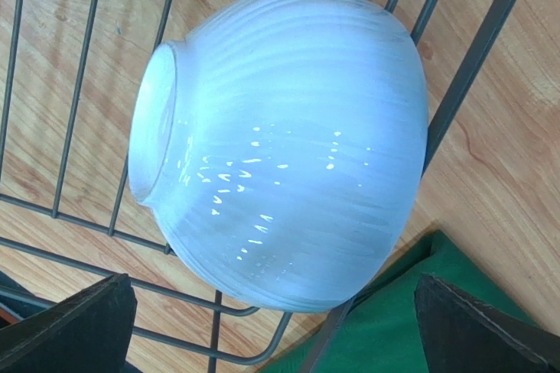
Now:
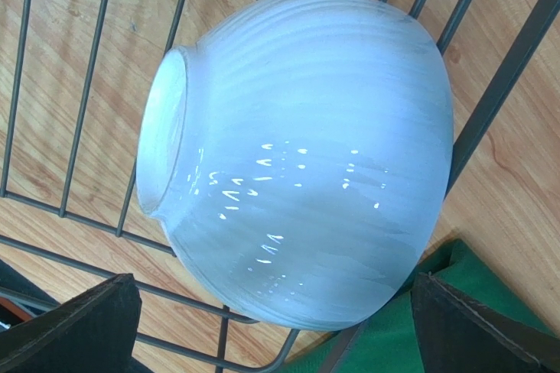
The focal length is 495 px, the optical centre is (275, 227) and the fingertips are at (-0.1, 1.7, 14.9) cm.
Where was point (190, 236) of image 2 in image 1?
[182, 221]
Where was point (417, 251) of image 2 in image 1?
[397, 228]
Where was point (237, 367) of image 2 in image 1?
[227, 356]
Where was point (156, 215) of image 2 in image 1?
[148, 202]
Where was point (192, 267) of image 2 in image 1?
[185, 254]
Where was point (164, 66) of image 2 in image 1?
[153, 63]
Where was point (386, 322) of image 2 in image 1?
[371, 313]
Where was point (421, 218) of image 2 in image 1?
[399, 194]
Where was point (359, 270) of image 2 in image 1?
[345, 245]
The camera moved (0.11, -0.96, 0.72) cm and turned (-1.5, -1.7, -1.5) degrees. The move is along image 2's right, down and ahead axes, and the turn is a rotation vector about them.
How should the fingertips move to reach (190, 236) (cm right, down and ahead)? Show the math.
Same point in image 1: (182, 221)
Lens distortion: small
Corrected for the turn = (182, 221) rotated by (1.5, 1.7, 1.5) degrees = (197, 206)
Shift in y = 206 - 236 = -30 px
Pixels from centre = 206 - 227 = -21 px
Depth = (focal length * move down - pixels from centre * move ahead) / shift = (495 * (-0.96) - (-21) * 0.72) / (-30) = (-475.2 - (-15.12)) / (-30) = -460.08 / (-30) = 15.3 cm
Right of the camera = (x - centre x) * depth / focal length = (190 - 275) * 15.3 / 495 = -2.6 cm
Down from the camera = (y - centre y) * depth / focal length = (236 - 227) * 15.3 / 495 = 0.3 cm
From the fingertips = (right, down, depth) - fingertips = (-2.6, 0.3, 15.3) - (-0.1, 1.7, 14.9) = (-2.5, -1.4, 0.4) cm
Between the fingers? maybe
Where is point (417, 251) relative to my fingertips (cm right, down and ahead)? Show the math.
Same point in image 1: (397, 228)
Lens distortion: small
Corrected for the turn = (397, 228) rotated by (1.5, 1.7, 1.5) degrees = (413, 218)
Shift in y = 218 - 251 = -33 px
Pixels from centre = 218 - 227 = -9 px
Depth = (focal length * move down - pixels from centre * move ahead) / shift = (495 * (-0.96) - (-9) * 0.72) / (-33) = (-475.2 - (-6.48)) / (-33) = -468.72 / (-33) = 14.2 cm
Right of the camera = (x - centre x) * depth / focal length = (417 - 275) * 14.2 / 495 = 4.1 cm
Down from the camera = (y - centre y) * depth / focal length = (251 - 227) * 14.2 / 495 = 0.7 cm
From the fingertips = (right, down, depth) - fingertips = (4.1, 0.7, 14.2) - (-0.1, 1.7, 14.9) = (4.2, -1.0, -0.7) cm
Between the fingers? maybe
